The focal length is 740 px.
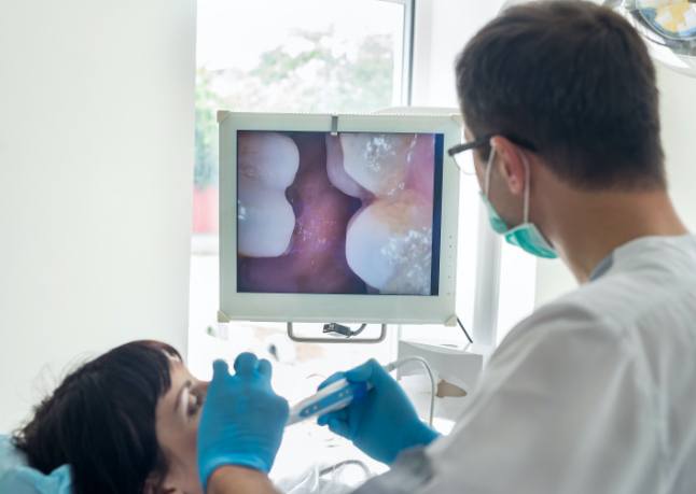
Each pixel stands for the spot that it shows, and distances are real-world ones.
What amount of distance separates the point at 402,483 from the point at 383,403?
491 millimetres

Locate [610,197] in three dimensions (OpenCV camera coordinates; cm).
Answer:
(34, -6, 94)

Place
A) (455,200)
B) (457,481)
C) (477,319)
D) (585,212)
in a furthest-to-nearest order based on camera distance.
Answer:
(477,319)
(455,200)
(585,212)
(457,481)

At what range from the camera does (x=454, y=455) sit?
31.0 inches

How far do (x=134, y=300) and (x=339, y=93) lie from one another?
42.9 inches

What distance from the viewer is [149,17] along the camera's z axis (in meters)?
1.75

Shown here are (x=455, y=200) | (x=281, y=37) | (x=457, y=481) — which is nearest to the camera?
(x=457, y=481)

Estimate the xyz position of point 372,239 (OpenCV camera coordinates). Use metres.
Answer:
(0.05, -0.02, 1.61)

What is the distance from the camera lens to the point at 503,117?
3.27ft

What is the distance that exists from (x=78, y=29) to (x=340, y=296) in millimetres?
849

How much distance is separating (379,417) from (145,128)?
93cm

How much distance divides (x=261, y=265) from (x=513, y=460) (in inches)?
36.9

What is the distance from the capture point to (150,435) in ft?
4.04

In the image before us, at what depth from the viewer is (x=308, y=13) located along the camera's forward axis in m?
2.38

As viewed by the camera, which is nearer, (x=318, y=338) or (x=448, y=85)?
(x=318, y=338)

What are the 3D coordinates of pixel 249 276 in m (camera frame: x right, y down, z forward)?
(-0.21, 0.06, 1.60)

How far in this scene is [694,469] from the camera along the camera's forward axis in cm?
79

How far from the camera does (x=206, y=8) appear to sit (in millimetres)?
2234

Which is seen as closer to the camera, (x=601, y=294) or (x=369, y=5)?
(x=601, y=294)

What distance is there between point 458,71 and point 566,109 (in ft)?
0.65

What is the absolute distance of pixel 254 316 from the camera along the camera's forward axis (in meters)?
1.61

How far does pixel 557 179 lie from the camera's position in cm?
97
